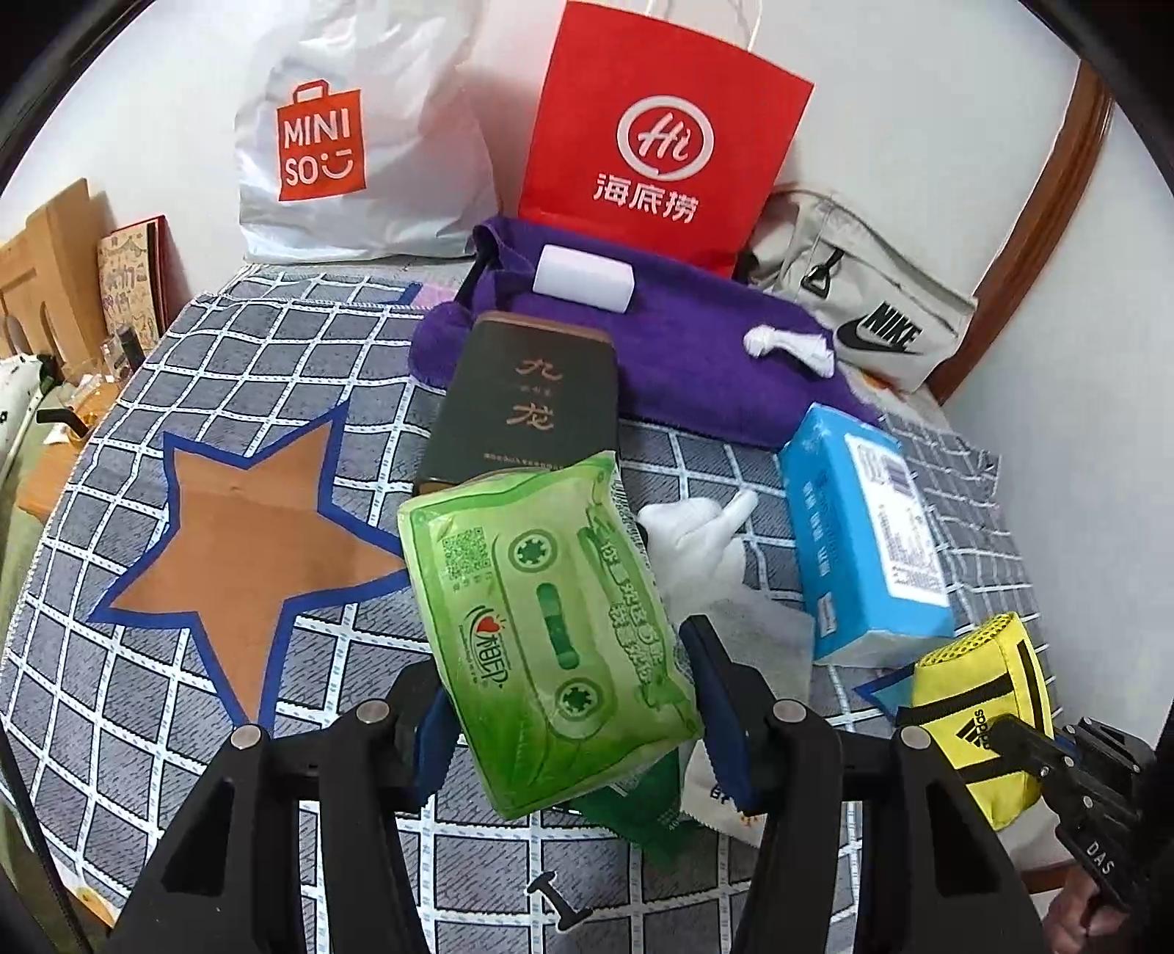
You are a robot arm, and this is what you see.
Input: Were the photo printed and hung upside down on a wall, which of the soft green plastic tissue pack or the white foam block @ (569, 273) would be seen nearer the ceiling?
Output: the soft green plastic tissue pack
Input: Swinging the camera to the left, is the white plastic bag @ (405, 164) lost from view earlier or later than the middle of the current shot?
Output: later
